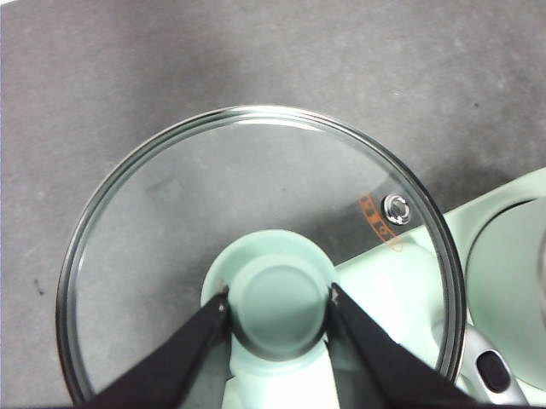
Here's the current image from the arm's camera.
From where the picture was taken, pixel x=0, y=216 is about 349 mm away.
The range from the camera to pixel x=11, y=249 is 344 mm.
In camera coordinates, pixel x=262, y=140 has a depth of 381 mm.
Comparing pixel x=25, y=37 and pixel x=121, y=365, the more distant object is pixel x=25, y=37.
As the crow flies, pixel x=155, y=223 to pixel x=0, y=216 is 137 mm.
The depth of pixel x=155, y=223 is 358 mm.
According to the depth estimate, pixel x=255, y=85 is 395 mm from the camera.
